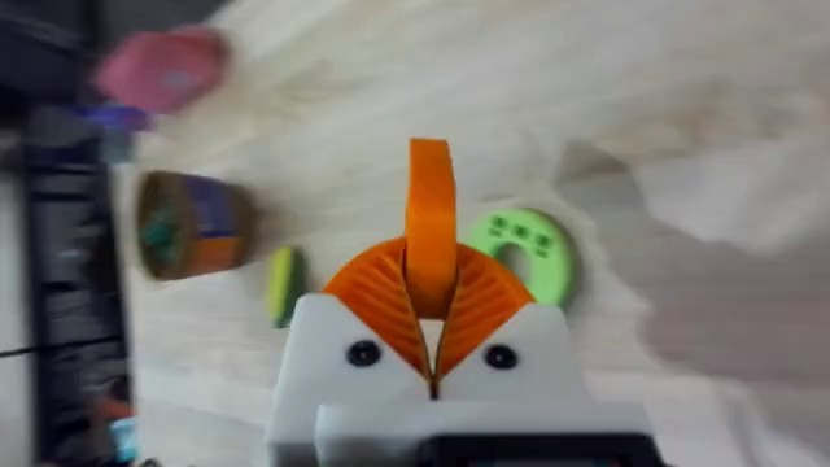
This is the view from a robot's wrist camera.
Question: The yellow-green vegetable width?
Answer: 4.3 centimetres

Question: The orange bucket width?
Answer: 14.8 centimetres

Question: Longest visible extent of the yellow-green vegetable?
Answer: 9.2 centimetres

Question: between the orange bucket and the lime-green holder which is further from camera
Answer: the orange bucket

Question: Quick one: depth of the yellow-green vegetable?
Answer: 53.3 centimetres

